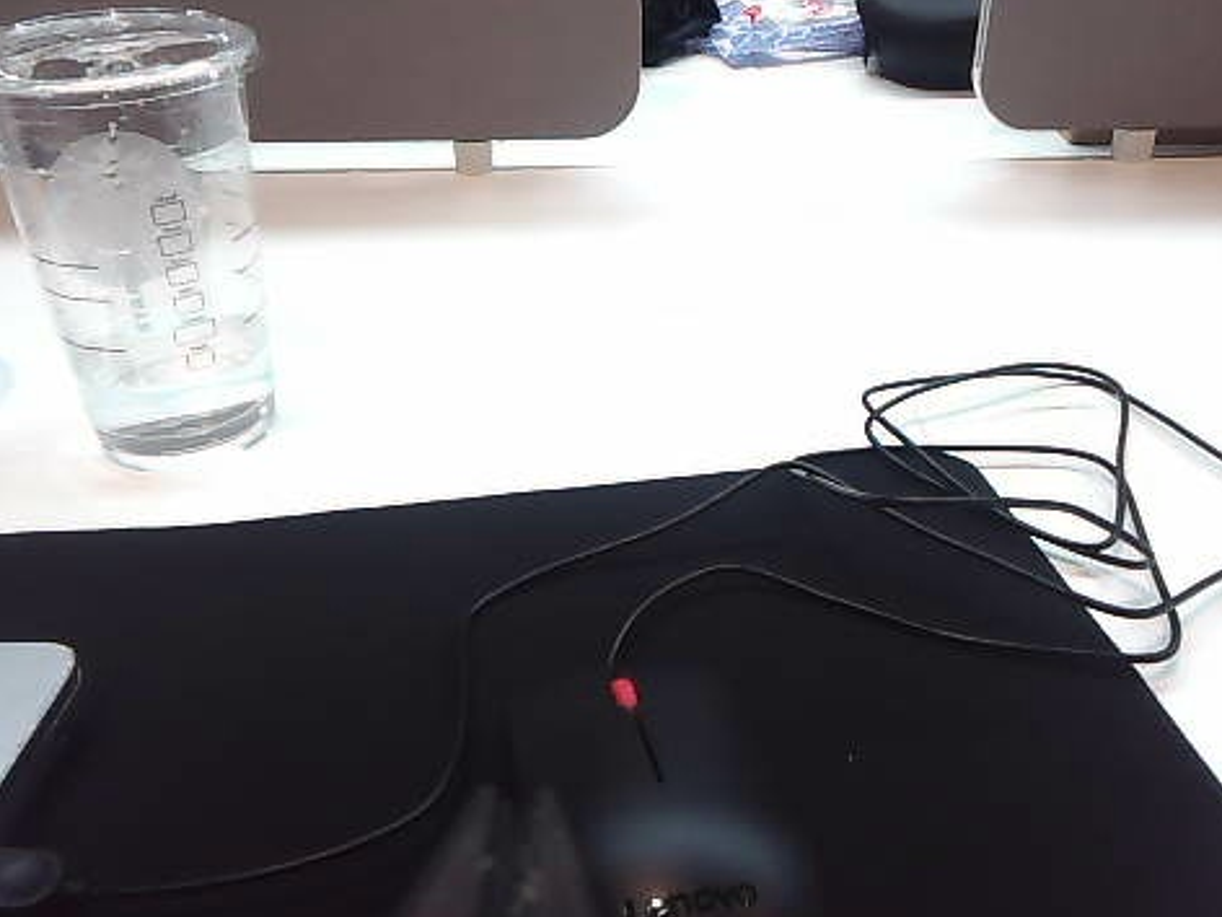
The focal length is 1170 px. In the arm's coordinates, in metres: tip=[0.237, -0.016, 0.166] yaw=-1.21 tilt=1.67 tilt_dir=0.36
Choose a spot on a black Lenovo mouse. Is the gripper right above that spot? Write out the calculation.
Black Lenovo mouse: pixel (684, 866)
Going straight down, the gripper lands: below the picture
Gap right in the picture ≈ 0.017 m
Gap up in the picture ≈ 0.105 m
Picture right, in the arm's axes = (cos(yaw), sin(yaw)) = (cos(-1.21), sin(-1.21)) = (0.353, -0.936)
Picture up, in the arm's axes = (-sin(yaw), cos(yaw)) = (0.936, 0.353)
Move = gap right × picture right + gap up × picture up = 0.017 × (0.353, -0.936) + 0.105 × (0.936, 0.353) = (0.104, 0.021) m
New position = tip + move = (0.237, -0.016) + (0.104, 0.021) = (0.341, 0.005) m
Length of the move = √(0.104² + 0.021²) = 0.106 m
Lined up (within 0.02 m)? 0.106 ≥ 0.02, so no
